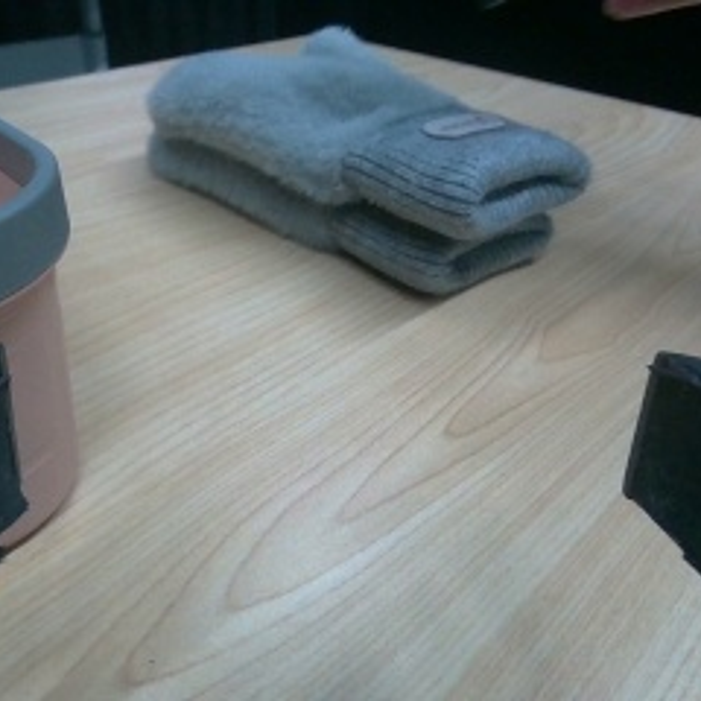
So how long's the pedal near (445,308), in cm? I'd need a view that shows the pedal, and this one doesn't.
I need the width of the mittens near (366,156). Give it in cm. That'd be about 9.3 centimetres.
